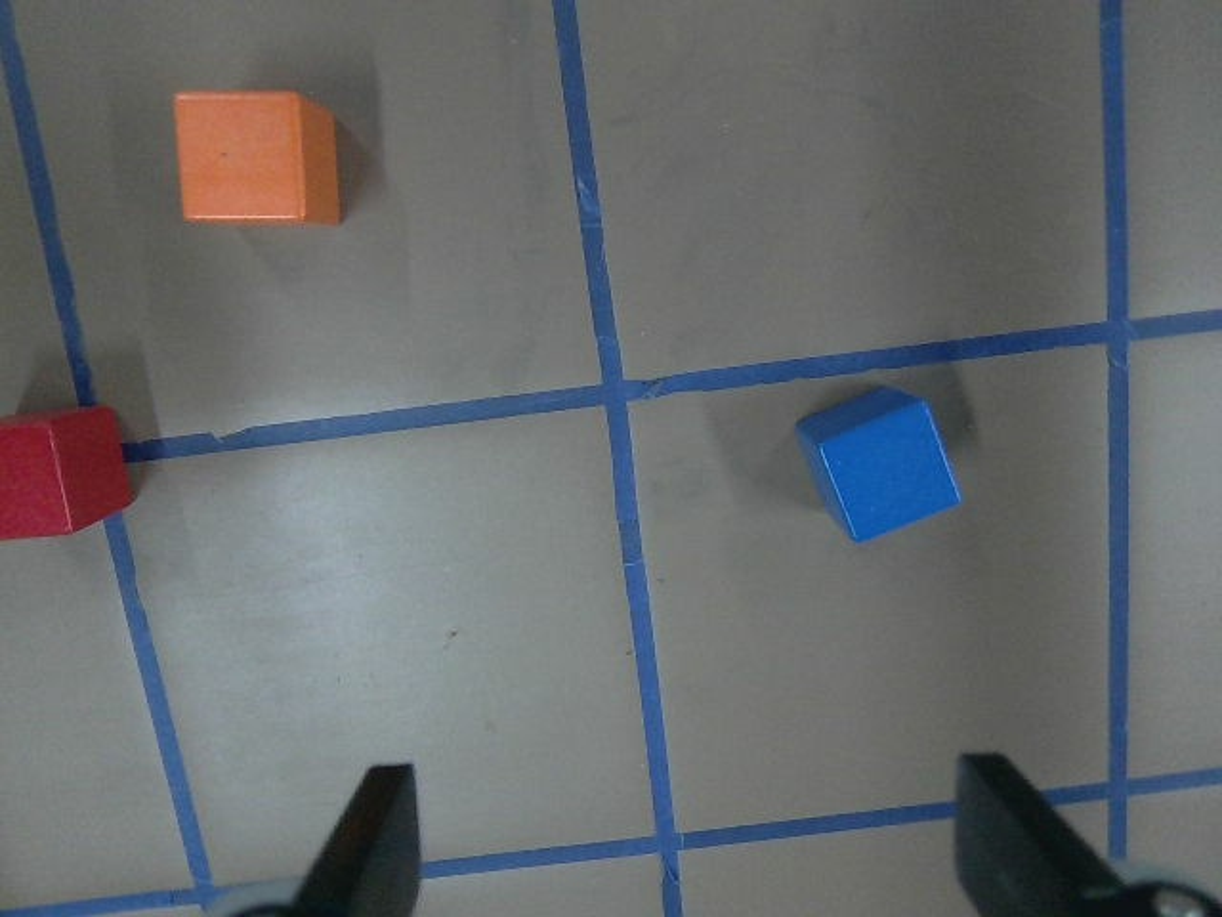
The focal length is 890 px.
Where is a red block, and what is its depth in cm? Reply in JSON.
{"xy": [65, 482], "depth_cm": 37.7}
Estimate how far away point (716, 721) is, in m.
0.456
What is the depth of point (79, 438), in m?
0.389
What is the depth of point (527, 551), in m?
0.435
